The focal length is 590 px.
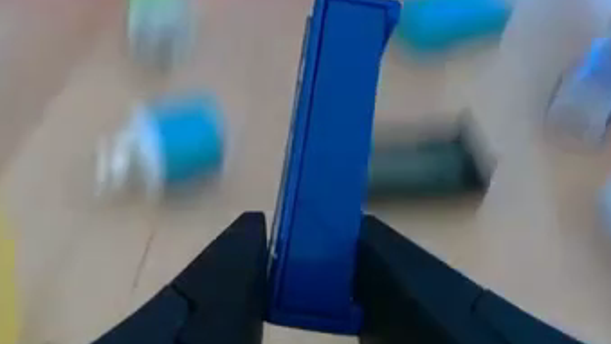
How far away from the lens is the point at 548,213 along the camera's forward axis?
26.4 centimetres

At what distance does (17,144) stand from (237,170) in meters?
0.101

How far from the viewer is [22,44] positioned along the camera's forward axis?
29.8 centimetres

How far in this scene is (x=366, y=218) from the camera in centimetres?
10.6

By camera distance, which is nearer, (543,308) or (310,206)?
(310,206)

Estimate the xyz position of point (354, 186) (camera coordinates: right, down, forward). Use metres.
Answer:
(0.008, 0.002, 0.100)

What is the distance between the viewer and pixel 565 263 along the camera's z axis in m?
0.248

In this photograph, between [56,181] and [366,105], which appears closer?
[366,105]

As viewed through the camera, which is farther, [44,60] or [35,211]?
[44,60]

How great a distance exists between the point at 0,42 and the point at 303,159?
26.5 cm

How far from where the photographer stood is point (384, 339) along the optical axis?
8.4 cm

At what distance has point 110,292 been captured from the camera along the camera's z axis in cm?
21.3

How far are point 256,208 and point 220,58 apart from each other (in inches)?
3.98

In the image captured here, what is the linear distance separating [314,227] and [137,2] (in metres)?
0.222

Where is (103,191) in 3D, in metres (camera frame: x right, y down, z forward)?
(-0.086, 0.008, 0.242)

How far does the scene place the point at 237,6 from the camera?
1.123ft

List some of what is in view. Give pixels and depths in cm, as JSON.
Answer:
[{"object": "small rectangular block", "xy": [327, 159], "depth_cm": 10.1}]

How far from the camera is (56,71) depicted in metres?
0.287
